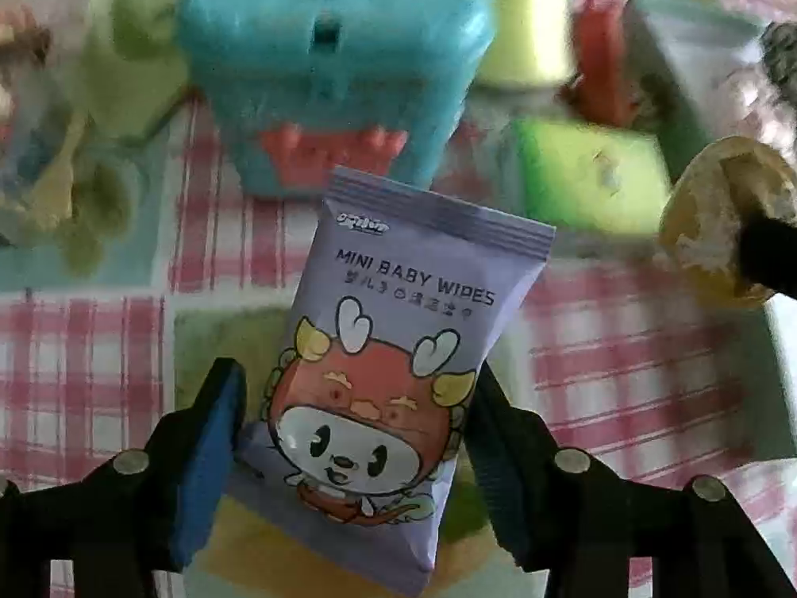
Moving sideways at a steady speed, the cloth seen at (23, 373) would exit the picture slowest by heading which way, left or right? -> right
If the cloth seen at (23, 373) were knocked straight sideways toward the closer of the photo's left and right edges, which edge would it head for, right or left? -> left
